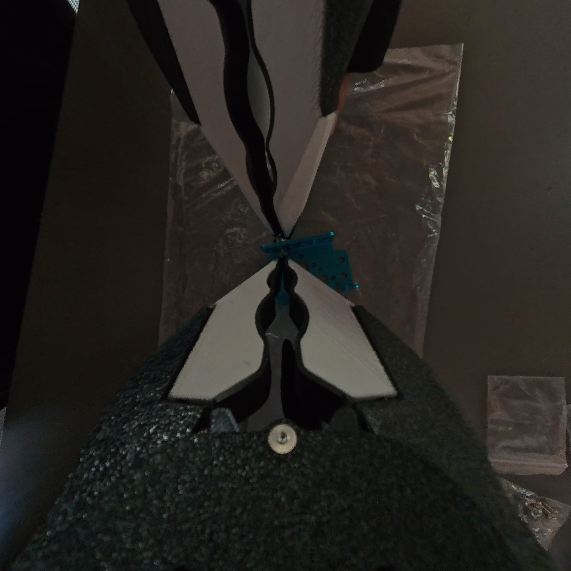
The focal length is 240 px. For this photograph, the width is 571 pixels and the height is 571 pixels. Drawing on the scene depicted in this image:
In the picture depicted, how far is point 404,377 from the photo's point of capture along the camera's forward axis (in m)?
0.068

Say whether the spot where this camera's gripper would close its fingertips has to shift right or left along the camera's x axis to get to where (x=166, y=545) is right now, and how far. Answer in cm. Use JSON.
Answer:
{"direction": "left", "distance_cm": 1.8}

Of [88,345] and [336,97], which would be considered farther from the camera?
[88,345]

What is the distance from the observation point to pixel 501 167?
13.9cm

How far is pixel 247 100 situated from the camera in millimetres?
107

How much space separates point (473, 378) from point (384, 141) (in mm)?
154

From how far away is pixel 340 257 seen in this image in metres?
0.144

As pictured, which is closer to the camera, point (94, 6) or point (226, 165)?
point (226, 165)

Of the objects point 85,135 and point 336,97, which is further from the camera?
point 85,135

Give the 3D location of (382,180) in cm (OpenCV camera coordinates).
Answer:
(6.0, -6.5, 14.8)

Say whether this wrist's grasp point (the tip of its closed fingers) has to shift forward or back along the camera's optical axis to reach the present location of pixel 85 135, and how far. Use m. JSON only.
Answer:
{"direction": "forward", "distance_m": 0.021}

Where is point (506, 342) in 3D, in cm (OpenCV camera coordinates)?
(13.1, 3.4, 14.2)

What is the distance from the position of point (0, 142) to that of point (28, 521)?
0.286m

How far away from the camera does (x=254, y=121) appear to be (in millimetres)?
112

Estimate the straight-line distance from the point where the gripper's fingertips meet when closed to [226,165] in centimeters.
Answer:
6.3

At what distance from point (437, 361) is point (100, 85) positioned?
294mm

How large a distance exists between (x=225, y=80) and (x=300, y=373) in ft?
0.364

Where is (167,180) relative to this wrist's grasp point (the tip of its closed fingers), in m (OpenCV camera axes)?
(-0.081, -0.058, 0.014)

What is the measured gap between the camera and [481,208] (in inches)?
5.56

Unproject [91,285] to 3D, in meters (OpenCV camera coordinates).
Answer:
(-0.144, 0.000, 0.178)

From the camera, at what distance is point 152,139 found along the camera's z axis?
0.547ft

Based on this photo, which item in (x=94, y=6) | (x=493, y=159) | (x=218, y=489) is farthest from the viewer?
(x=94, y=6)

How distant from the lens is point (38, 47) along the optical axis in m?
0.156

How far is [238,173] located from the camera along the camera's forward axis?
0.116 m

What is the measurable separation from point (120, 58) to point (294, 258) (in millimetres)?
188

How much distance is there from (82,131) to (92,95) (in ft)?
0.086

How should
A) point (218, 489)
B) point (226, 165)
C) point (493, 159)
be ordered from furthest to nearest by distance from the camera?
point (493, 159) > point (226, 165) > point (218, 489)
